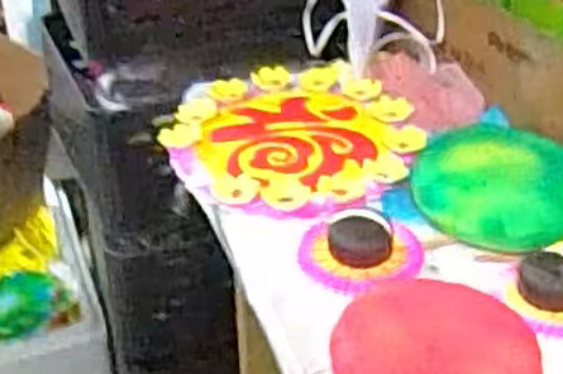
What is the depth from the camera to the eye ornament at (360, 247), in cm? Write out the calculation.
Edges: (297, 254), (424, 253)
Physical size across the view ≈ 8.0 cm
Size in pixels = sqrt((424 - 297)^2 + (254 - 253)^2) = 127 px
Focal length ≈ 950 px
Distance = focal length * physical size / size in pixels = 950 * 8.0 / 127 = 59.8 cm
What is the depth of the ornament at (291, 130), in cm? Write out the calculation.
Edges: (167, 154), (424, 130)
Physical size across the view ≈ 20.0 cm
Size in pixels = sqrt((424 - 167)^2 + (154 - 130)^2) = 258 px
Distance = focal length * physical size / size in pixels = 950 * 20.0 / 258 = 73.6 cm
